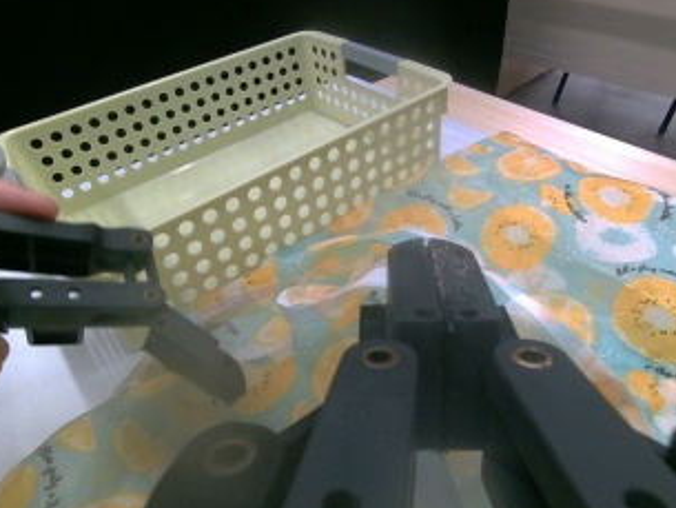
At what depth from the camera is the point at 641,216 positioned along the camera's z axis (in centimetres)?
28.7

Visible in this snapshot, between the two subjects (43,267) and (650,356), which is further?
(650,356)

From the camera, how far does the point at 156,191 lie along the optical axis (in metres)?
0.442

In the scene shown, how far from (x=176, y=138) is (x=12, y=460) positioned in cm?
28.0

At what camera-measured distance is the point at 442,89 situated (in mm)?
340

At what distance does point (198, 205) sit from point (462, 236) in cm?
17.0

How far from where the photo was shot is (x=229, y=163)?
468mm

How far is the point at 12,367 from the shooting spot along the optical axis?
317 millimetres

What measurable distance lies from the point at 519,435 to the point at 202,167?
17.52 inches

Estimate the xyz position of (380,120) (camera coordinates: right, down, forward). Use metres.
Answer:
(0.029, -0.089, 0.321)

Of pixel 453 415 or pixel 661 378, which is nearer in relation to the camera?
pixel 453 415

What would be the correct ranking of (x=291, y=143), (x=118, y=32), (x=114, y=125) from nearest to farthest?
(x=114, y=125) → (x=291, y=143) → (x=118, y=32)

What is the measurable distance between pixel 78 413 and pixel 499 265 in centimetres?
26.2

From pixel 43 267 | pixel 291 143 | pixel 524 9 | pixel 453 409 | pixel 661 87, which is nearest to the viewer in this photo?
pixel 453 409

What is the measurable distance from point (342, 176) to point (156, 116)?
0.201 m

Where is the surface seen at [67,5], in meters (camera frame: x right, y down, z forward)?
(-0.361, -0.333, 0.674)

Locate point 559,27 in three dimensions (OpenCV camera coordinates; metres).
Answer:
(0.667, -0.681, 1.382)

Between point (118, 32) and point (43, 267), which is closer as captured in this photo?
point (43, 267)

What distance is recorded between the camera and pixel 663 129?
4.945 ft

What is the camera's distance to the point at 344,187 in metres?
0.335

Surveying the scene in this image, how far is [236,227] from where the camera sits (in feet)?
0.999

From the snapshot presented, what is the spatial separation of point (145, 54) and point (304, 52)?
15.64 inches

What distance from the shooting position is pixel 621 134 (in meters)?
1.542
